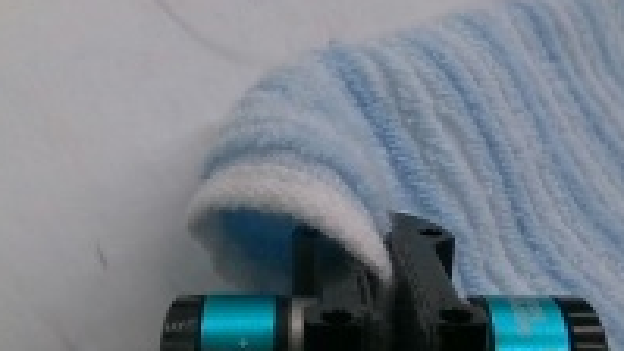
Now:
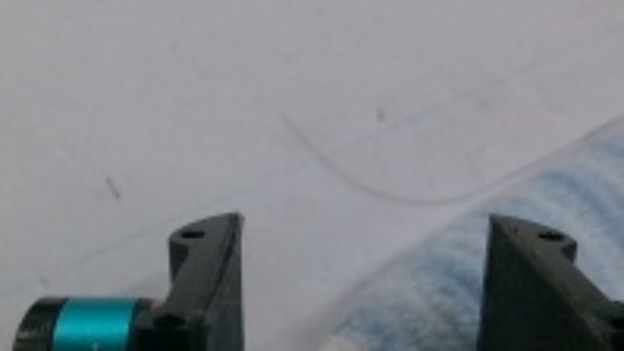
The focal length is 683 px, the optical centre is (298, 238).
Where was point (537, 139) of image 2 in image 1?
[403, 18]
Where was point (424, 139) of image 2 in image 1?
[289, 12]
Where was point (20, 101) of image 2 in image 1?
out of view
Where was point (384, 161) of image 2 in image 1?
[246, 29]
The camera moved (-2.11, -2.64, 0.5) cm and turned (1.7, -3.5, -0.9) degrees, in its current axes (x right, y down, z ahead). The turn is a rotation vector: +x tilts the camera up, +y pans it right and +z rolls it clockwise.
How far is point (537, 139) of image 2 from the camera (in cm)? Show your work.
In image 1: (403, 18)
Lens distortion: small
With the camera's turn undone = (403, 18) rotated by (-1.7, 3.5, 0.9) degrees = (448, 40)
Disparity in y = 40 − 139 = -99 px
Pixels from centre = 40 − 238 = -198 px
Depth = (focal length × move down − pixels from centre × move ahead) ÷ disparity = (683 × (-2.64) − (-198) × 0.5) ÷ (-99) = (-1803.12 − (-99)) ÷ (-99) = -1704.12 ÷ (-99) = 17.2 cm
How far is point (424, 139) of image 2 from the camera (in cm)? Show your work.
In image 1: (289, 12)
Lens distortion: small
With the camera's turn undone = (289, 12) rotated by (-1.7, 3.5, 0.9) degrees = (334, 34)
Disparity in y = 34 − 139 = -105 px
Pixels from centre = 34 − 238 = -204 px
Depth = (focal length × move down − pixels from centre × move ahead) ÷ disparity = (683 × (-2.64) − (-204) × 0.5) ÷ (-105) = (-1803.12 − (-102)) ÷ (-105) = -1701.12 ÷ (-105) = 16.2 cm
